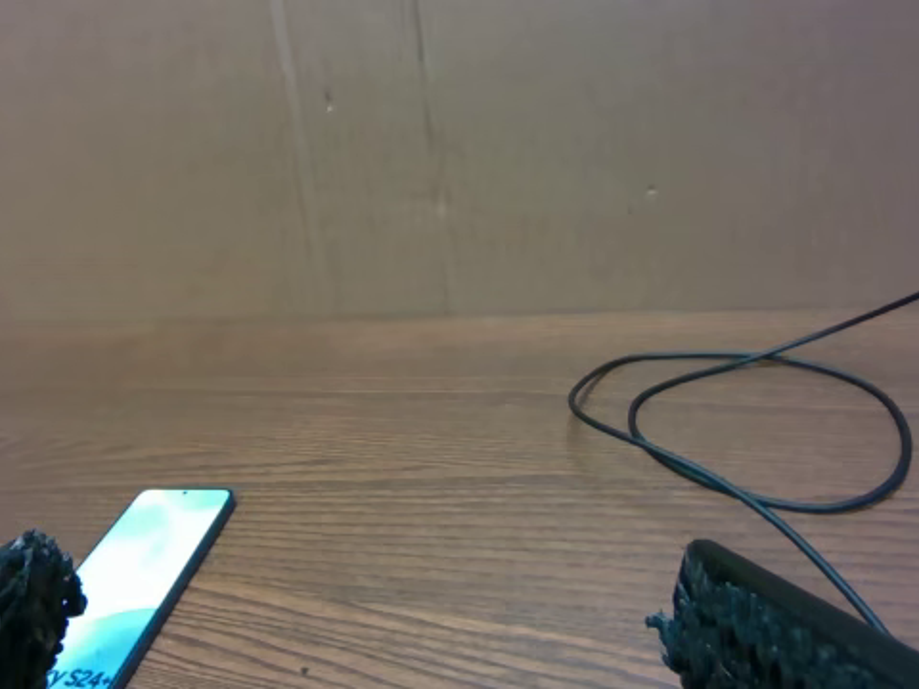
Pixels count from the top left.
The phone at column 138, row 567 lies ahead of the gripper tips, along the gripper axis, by twenty-one centimetres.
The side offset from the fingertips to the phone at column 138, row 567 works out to fourteen centimetres to the left.
